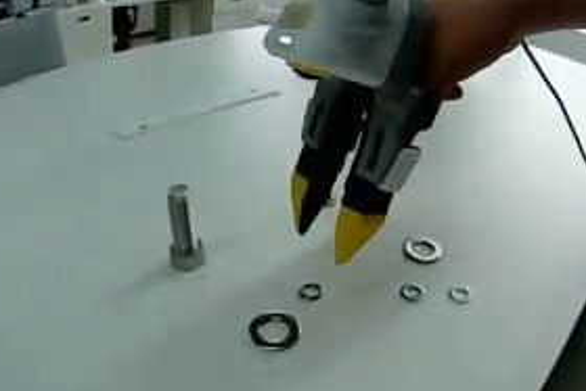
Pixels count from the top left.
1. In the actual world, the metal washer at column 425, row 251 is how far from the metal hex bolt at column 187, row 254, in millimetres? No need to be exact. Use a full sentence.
Taking depth into account, the metal washer at column 425, row 251 and the metal hex bolt at column 187, row 254 are 206 millimetres apart.
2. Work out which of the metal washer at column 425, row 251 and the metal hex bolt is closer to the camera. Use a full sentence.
Of the metal hex bolt and the metal washer at column 425, row 251, the one nearer the lens is the metal hex bolt.
